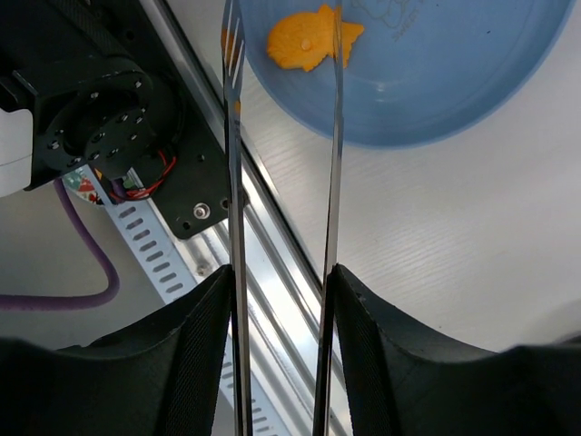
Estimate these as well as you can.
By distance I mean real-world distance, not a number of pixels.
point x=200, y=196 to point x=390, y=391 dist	23.9 cm
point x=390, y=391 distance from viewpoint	6.4 cm
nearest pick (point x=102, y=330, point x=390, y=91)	point x=390, y=91
